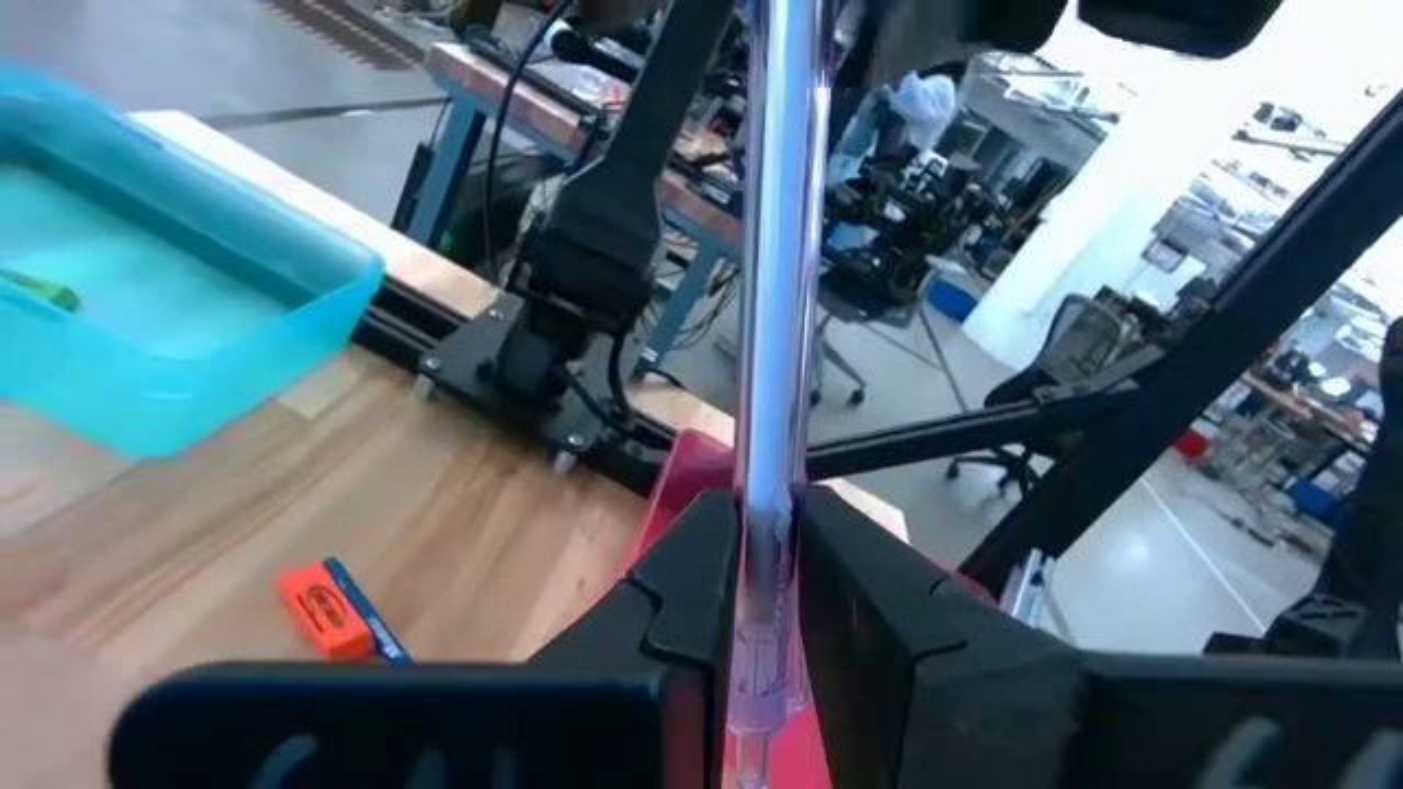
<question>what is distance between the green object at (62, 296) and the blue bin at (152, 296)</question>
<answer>Close to 0.046 m.</answer>
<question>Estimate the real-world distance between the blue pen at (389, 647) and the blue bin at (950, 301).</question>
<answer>Looks like 4.855 m.</answer>
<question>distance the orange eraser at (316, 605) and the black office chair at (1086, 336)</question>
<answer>~3.791 m</answer>
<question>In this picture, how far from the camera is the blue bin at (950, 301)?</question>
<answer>Looks like 4.766 m.</answer>
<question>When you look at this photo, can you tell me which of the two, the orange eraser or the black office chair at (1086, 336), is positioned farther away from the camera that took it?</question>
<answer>The black office chair is the farther one.</answer>
